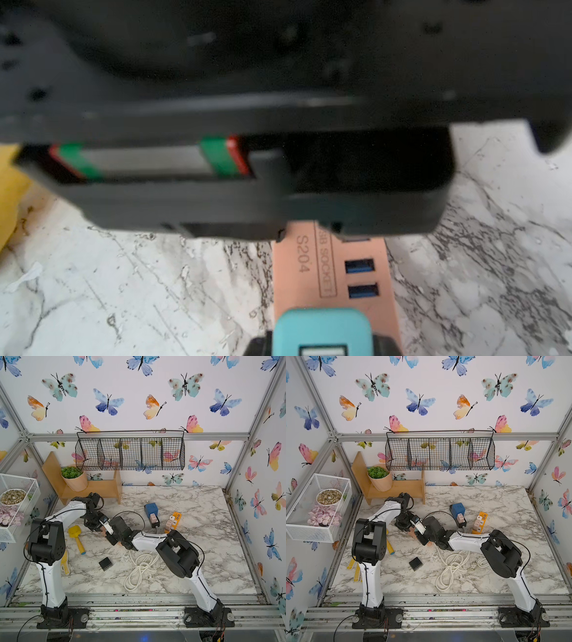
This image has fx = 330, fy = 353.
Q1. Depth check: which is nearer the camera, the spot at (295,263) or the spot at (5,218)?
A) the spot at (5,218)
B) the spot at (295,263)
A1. B)

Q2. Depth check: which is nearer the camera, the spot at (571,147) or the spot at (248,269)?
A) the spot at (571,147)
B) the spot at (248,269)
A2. B)

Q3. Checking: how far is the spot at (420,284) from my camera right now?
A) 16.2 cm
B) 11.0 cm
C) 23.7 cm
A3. A)

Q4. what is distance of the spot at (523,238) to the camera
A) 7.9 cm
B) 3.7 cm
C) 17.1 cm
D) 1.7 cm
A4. C)

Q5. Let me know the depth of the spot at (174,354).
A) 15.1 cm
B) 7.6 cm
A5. A)

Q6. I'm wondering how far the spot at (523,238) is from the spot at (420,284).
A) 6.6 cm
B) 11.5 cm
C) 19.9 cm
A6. A)

